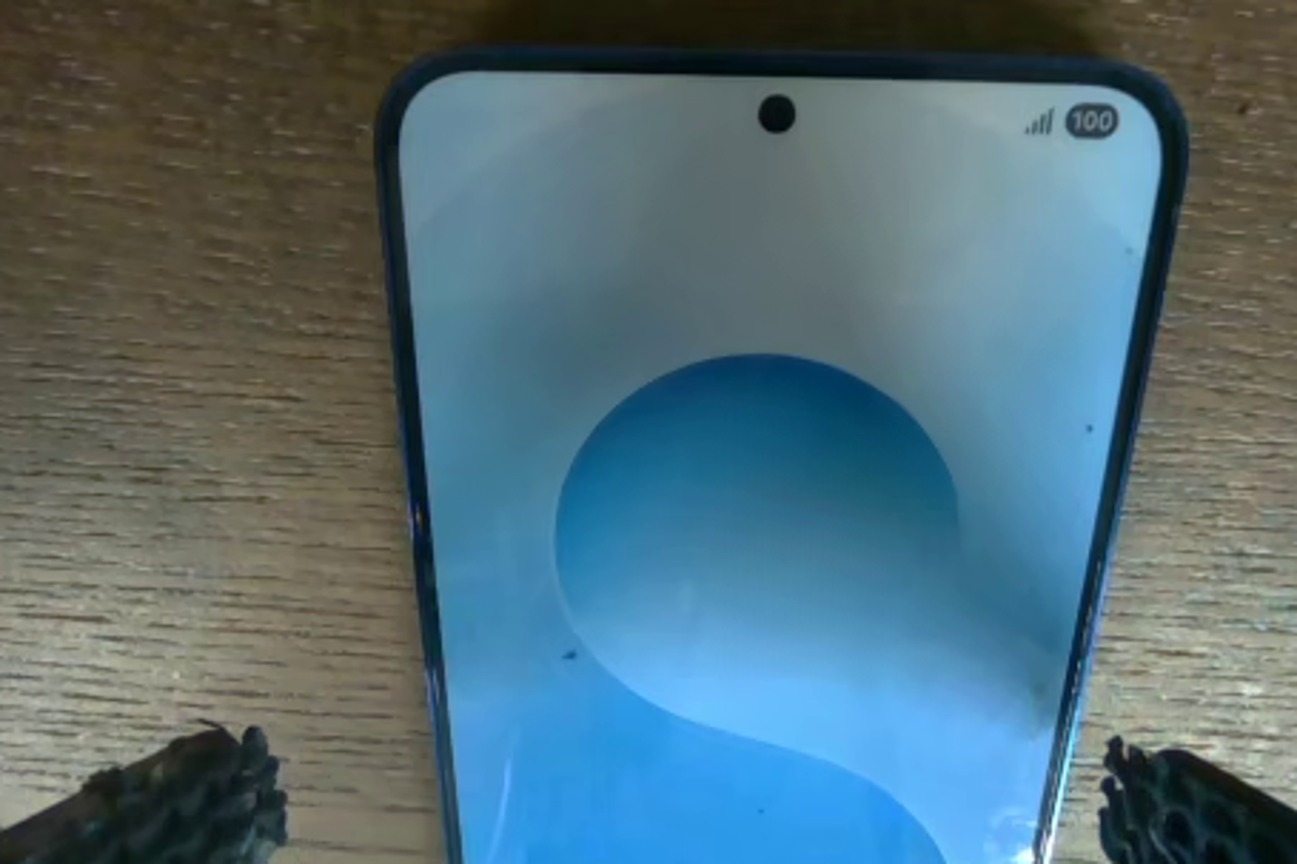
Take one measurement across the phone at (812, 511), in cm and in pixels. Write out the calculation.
True span ≈ 7.9 cm
Edge pixels: (409, 511), (1115, 511)
Apparent span = 1115 - 409 = 706 px
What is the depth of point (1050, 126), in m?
0.087
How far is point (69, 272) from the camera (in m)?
0.104
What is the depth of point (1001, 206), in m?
0.090
